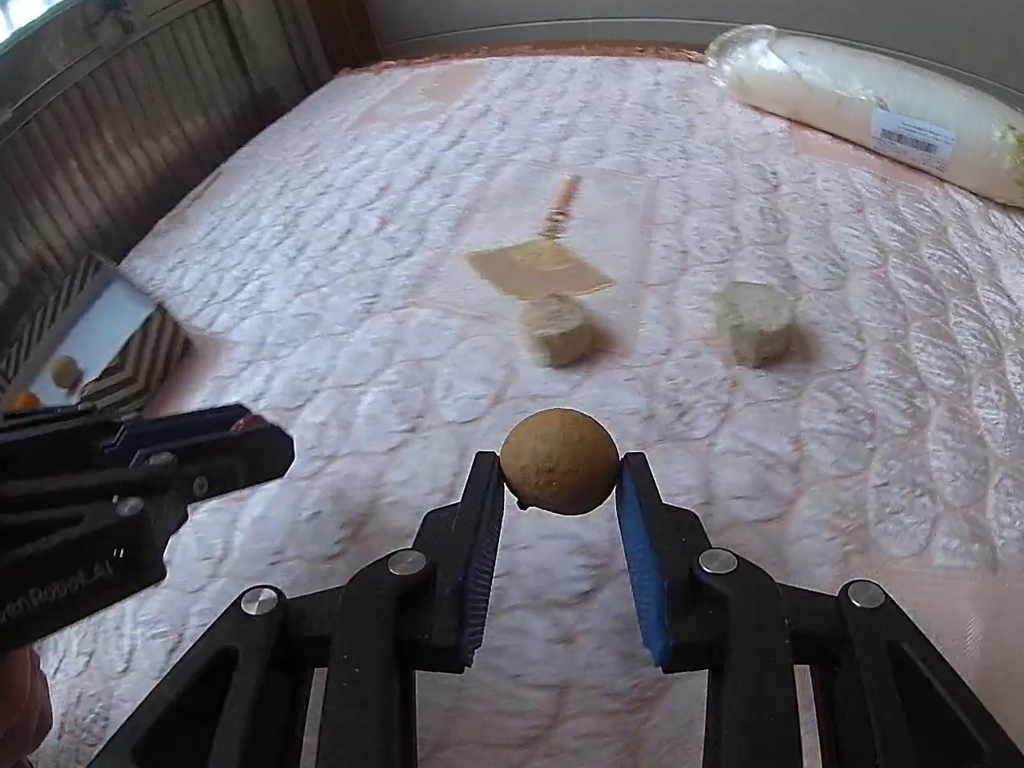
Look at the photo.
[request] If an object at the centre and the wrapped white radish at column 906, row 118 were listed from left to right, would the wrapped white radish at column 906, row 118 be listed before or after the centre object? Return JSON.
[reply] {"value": "after"}
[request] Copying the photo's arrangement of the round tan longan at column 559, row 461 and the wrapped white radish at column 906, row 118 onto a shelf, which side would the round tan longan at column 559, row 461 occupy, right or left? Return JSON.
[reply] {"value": "left"}
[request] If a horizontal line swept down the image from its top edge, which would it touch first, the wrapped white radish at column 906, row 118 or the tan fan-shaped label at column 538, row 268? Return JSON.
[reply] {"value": "the wrapped white radish"}
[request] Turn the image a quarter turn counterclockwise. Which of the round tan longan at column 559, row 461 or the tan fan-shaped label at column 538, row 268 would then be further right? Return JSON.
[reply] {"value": "the round tan longan"}
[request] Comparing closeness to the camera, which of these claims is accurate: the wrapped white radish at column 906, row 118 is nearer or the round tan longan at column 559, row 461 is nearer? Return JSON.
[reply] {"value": "the round tan longan is nearer"}
